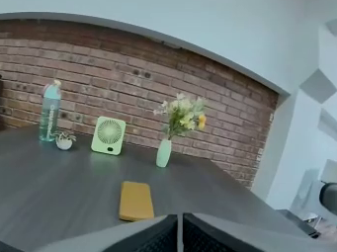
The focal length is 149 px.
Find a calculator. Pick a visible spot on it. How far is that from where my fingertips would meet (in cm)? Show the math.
Where the fingertips would meet: at (194, 210), depth ≈ 11.0 cm
Calculator: at (136, 199), depth ≈ 34.4 cm
Forward = object depth - fingertip depth = 34.4 - 11.0 = 23.4 cm
Right of the fingertips ≈ -12.2 cm
Down from the fingertips ≈ 9.1 cm
Distance = sqrt(forward^2 + right^2 + down^2) = sqrt(23.4^2 + (-12.2)^2 + 9.1^2) = 27.9 cm
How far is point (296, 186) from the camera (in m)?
1.160
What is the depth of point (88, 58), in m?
0.754
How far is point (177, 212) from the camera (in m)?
0.367
